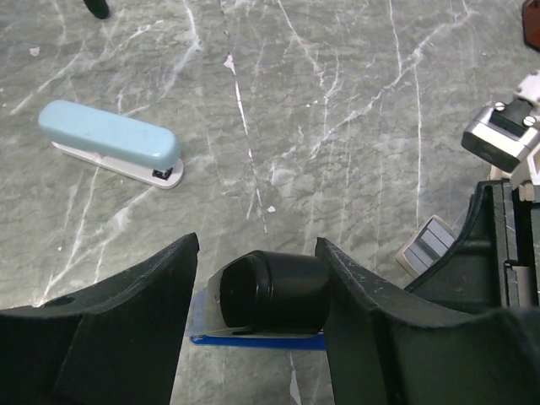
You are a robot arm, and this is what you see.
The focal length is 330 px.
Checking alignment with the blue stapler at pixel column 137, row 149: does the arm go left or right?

left

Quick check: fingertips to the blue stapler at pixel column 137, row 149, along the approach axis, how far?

3.7 inches

